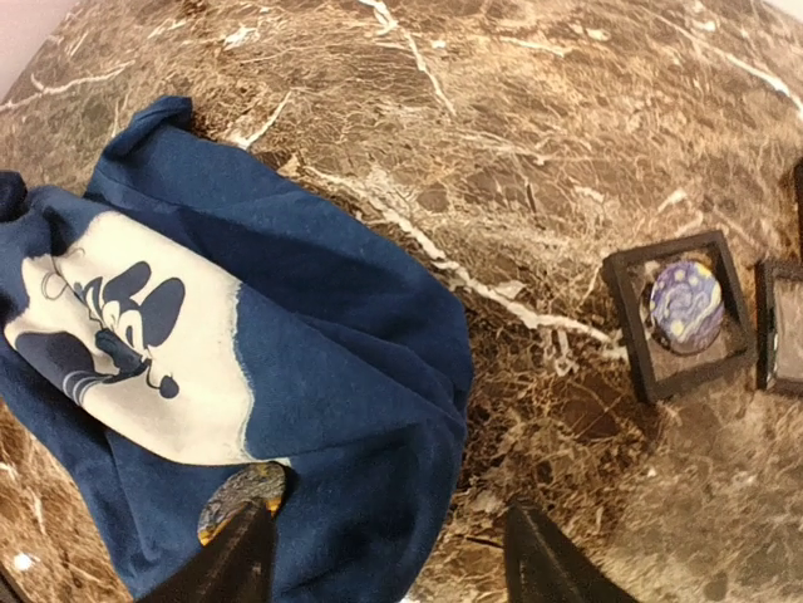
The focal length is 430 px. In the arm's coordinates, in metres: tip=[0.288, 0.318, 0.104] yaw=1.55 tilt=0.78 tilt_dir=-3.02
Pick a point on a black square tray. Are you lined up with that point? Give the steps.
Black square tray: at (627, 329)
Spot straight below the gripper: (398, 512)
Offset right in the image ≈ 0.095 m
Offset up in the image ≈ 0.063 m
Image right, in the arm's axes = (cos(yaw), sin(yaw)) = (cos(1.55), sin(1.55)) = (0.021, 1.000)
Image up, in the arm's axes = (-sin(yaw), cos(yaw)) = (-1.000, 0.021)
Move = offset right × image right + offset up × image up = 0.095 × (0.021, 1.000) + 0.063 × (-1.000, 0.021) = (-0.061, 0.096) m
New position = tip + move = (0.288, 0.318) + (-0.061, 0.096) = (0.227, 0.414) m
Length of the move = √((-0.061)² + 0.096²) = 0.114 m
Lined up (within 0.02 m)? 0.114 ≥ 0.02, so no
